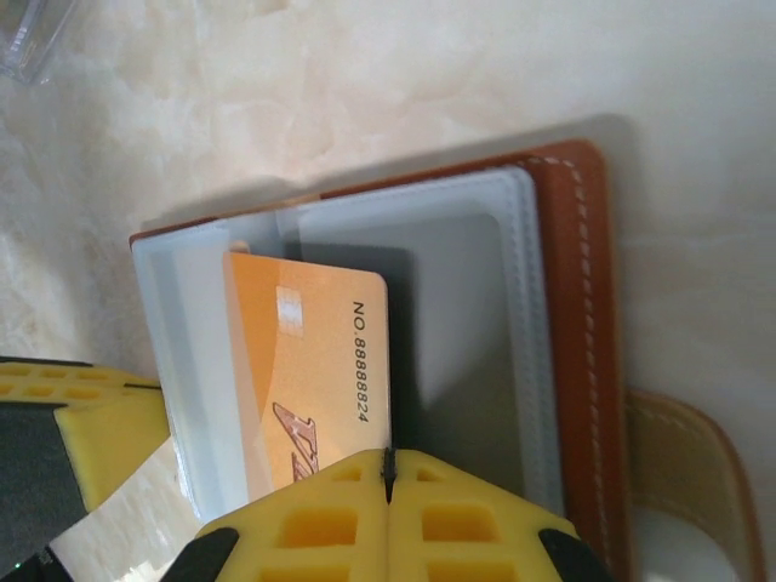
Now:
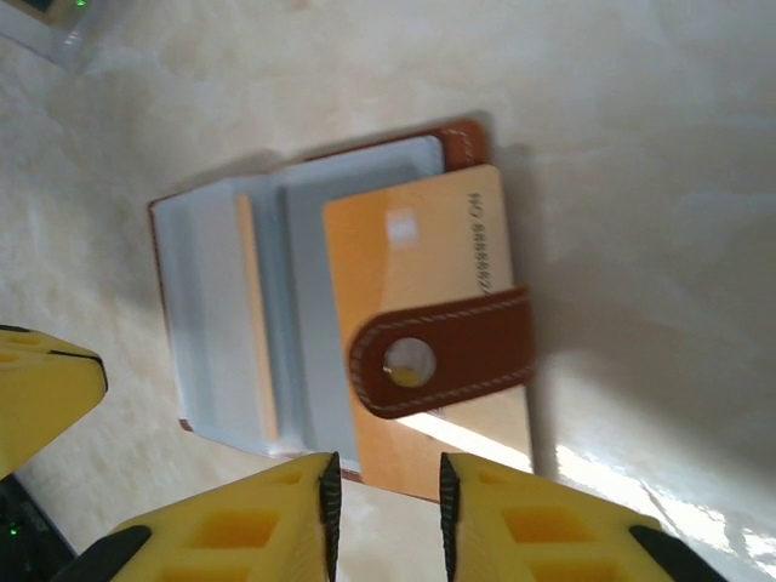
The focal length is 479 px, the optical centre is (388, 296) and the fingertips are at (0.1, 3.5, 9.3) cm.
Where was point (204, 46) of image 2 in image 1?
[162, 55]
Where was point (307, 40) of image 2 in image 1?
[288, 52]
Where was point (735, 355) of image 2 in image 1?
out of view
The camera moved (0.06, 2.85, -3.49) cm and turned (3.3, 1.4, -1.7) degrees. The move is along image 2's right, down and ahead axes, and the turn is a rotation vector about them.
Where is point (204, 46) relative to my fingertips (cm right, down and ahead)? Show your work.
Match in image 1: (162, 55)
Lens distortion: small
Without the rotation = (162, 55) rotated by (-3.3, -1.4, 1.7) degrees = (161, 80)
Shift in x = 161 − 204 = -43 px
Pixels from centre = 161 − 388 = -227 px
Depth = (focal length × move right − pixels from centre × move ahead) / shift = (479 × 0.06 − (-227) × (-3.49)) / (-43) = (28.74 − 792.23) / (-43) = -763.49 / (-43) = 17.8 cm
Right of the camera = (x − centre x) × depth / focal length = (204 − 388) × 17.8 / 479 = -6.8 cm
Down from the camera = (y − centre y) × depth / focal length = (46 − 296) × 17.8 / 479 = -9.3 cm
From the fingertips = (right, down, depth) − fingertips = (-6.8, -9.3, 17.8) − (0.1, 3.5, 9.3) = (-6.9, -12.8, 8.5) cm
Would the fingertips close on that exact spot? no
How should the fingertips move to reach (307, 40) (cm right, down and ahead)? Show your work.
Match in image 1: (288, 52)
Lens distortion: small
Without the rotation = (288, 52) rotated by (-3.3, -1.4, 1.7) degrees = (285, 82)
Shift in y = 82 − 40 = 42 px
Pixels from centre = 82 − 296 = -214 px
Depth = (focal length × move down − pixels from centre × move ahead) / shift = (479 × 2.85 − (-214) × (-3.49)) / 42 = (1365.15 − 746.86) / 42 = 618.29 / 42 = 14.7 cm
Right of the camera = (x − centre x) × depth / focal length = (307 − 388) × 14.7 / 479 = -2.5 cm
Down from the camera = (y − centre y) × depth / focal length = (40 − 296) × 14.7 / 479 = -7.9 cm
From the fingertips = (right, down, depth) − fingertips = (-2.5, -7.9, 14.7) − (0.1, 3.5, 9.3) = (-2.6, -11.4, 5.4) cm
Would the fingertips close on that exact spot? no
